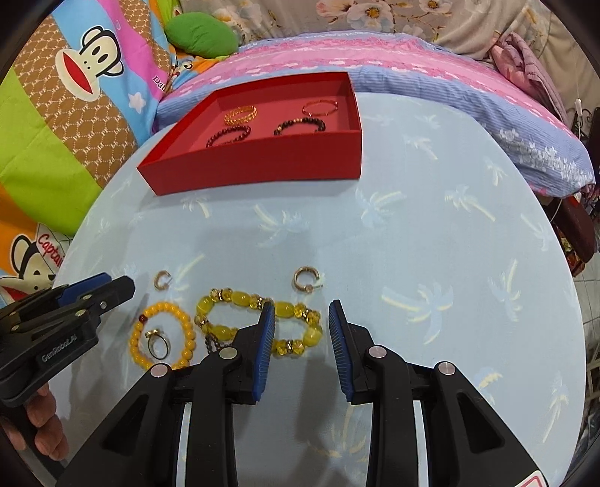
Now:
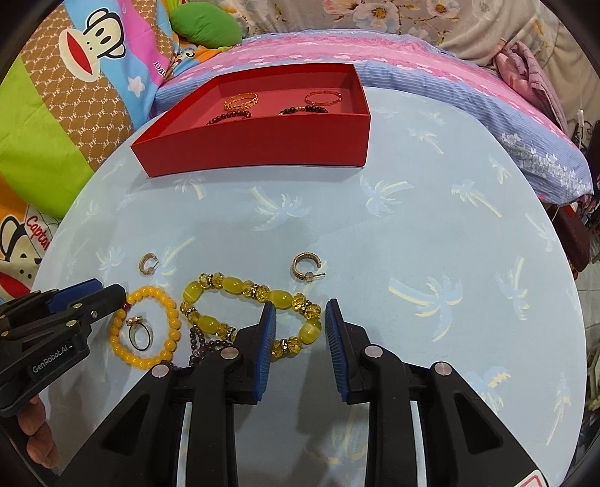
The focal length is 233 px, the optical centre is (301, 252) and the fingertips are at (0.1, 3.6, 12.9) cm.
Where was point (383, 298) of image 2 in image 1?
[377, 305]
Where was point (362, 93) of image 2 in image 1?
[355, 107]
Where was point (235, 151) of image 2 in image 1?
[237, 171]
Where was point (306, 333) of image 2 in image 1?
[309, 337]
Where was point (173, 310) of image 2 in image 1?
[188, 322]
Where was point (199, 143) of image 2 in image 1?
[202, 164]
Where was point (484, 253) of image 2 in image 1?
[477, 258]
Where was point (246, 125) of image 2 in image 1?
[246, 146]
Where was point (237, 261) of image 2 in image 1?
[244, 277]
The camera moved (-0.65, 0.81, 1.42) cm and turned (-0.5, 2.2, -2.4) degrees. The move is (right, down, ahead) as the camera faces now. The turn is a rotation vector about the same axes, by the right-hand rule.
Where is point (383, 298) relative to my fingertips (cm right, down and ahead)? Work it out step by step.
In image 1: (377, 305)
Lens distortion: small
Corrected for the turn = (377, 305) rotated by (0.5, -2.2, 2.4) degrees = (365, 305)
Parallax in x = 365 - 383 = -18 px
Pixels from centre = 365 - 301 = 64 px
Depth = (focal length * move right - pixels from centre * move ahead) / parallax = (233 * (-0.65) - 64 * 1.42) / (-18) = (-151.45 - 90.88) / (-18) = -242.33 / (-18) = 13.5 cm
Right of the camera ≈ 5.0 cm
Down from the camera ≈ 2.9 cm
From the fingertips = (right, down, depth) - fingertips = (5.0, 2.9, 13.5) - (0.1, 3.6, 12.9) = (4.9, -0.7, 0.6) cm
If I closed now, would that point be between the fingertips? maybe
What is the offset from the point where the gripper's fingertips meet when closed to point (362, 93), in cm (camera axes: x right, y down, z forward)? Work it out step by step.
In image 1: (355, 107)
Lens distortion: too large to triangulate
Depth ≈ 18.4 cm
Right of the camera ≈ 6.0 cm
Down from the camera ≈ -15.5 cm
From the fingertips = (right, down, depth) - fingertips = (6.0, -15.5, 18.4) - (0.1, 3.6, 12.9) = (5.9, -19.1, 5.5) cm
If I closed now, would that point be between the fingertips? no
